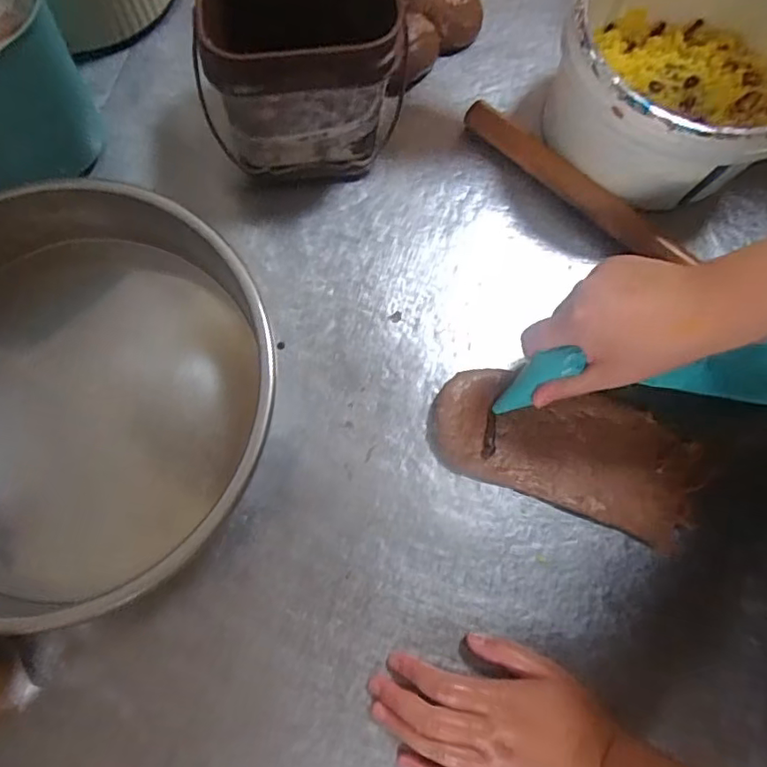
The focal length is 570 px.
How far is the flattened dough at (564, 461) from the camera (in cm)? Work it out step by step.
Opposite edges: (434, 398), (695, 497)
Physical size ≈ 22.1 cm
Size in the image = √((695 − 434)² + (497 − 398)²) = 279 px
Distance = focal length × physical size ÷ size in the image = 570 × 22.1 ÷ 279 = 45.2 cm
